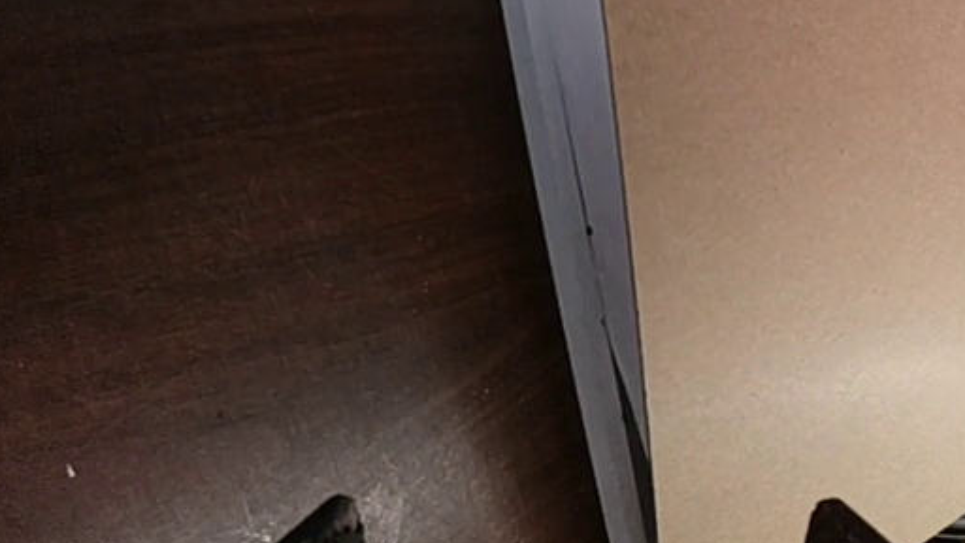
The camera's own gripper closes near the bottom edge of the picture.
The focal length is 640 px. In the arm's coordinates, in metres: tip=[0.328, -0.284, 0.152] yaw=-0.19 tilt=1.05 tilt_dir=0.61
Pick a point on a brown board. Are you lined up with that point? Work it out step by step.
Brown board: at (817, 38)
Going straight down, the gripper lands at: (248, 433)
Gap right in the picture: about 0.166 m
Gap up in the picture: about 0.164 m
Picture right, in the arm's axes = (cos(yaw), sin(yaw)) = (cos(-0.19), sin(-0.19)) = (0.982, -0.189)
Picture up, in the arm's axes = (-sin(yaw), cos(yaw)) = (0.189, 0.982)
Move = gap right * picture right + gap up * picture up = 0.166 * (0.982, -0.189) + 0.164 * (0.189, 0.982) = (0.194, 0.130) m
Target = tip + move = (0.328, -0.284) + (0.194, 0.130) = (0.522, -0.154) m
Distance to move = sqrt(0.194^2 + 0.130^2) = 0.234 m
Lined up (within 0.02 m)? 0.234 >= 0.02, so no
